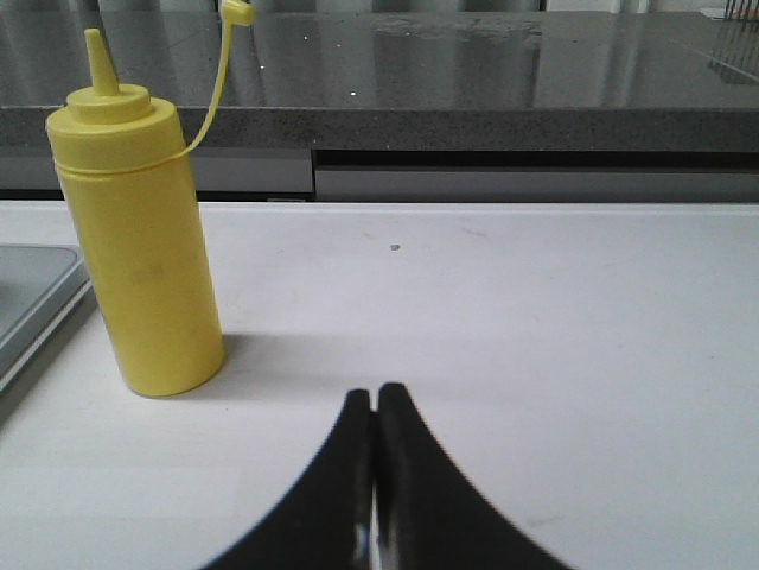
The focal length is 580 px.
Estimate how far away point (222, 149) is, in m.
0.57
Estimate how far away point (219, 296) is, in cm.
44.6
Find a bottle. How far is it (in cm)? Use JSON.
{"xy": [116, 141], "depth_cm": 26.9}
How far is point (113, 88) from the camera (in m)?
0.28
